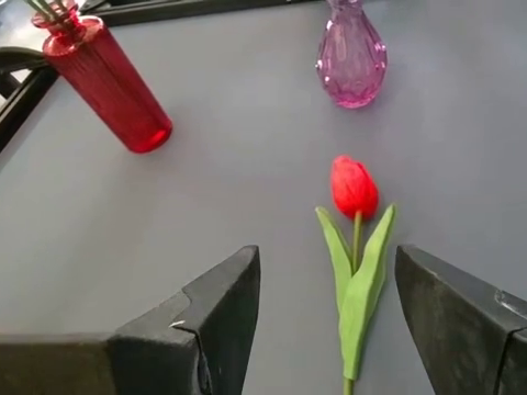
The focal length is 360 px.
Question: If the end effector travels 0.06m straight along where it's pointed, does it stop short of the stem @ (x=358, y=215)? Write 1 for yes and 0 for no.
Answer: 1

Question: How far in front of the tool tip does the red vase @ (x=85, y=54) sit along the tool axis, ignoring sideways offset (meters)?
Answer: Roughly 0.193m ahead of the tips.

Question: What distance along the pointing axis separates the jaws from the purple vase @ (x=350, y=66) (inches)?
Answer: 8.2in or so.

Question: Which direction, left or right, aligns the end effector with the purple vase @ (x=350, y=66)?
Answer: Should be right.

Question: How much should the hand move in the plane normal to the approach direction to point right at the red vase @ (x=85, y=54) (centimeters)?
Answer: You'd move 17.0cm left and 6.9cm up.

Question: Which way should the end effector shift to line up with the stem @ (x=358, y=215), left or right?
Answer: Right!

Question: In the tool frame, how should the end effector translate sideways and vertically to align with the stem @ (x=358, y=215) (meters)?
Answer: The gripper should go 0.033m right and 0.038m down.

